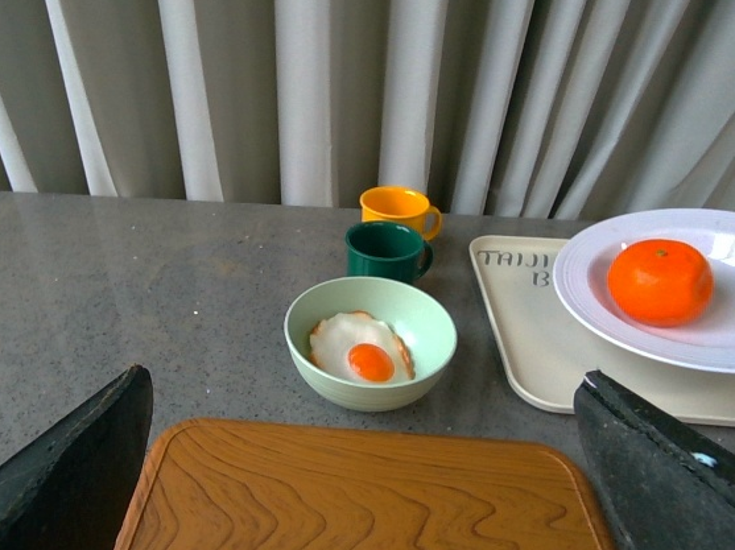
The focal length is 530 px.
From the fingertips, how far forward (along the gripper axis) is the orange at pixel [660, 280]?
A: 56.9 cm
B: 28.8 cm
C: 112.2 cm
B
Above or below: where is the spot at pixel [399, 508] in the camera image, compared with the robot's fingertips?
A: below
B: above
A
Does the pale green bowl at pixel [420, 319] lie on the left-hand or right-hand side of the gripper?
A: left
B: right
B
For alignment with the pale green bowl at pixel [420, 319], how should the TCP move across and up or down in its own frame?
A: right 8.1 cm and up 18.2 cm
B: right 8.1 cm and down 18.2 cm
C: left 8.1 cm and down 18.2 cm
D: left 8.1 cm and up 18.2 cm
B
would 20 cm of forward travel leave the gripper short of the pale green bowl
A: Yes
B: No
A
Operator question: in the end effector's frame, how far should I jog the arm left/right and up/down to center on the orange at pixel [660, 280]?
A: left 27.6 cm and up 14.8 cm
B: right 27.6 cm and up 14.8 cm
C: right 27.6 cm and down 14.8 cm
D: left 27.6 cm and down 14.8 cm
C
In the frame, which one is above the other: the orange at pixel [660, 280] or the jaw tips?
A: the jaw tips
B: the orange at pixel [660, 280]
B
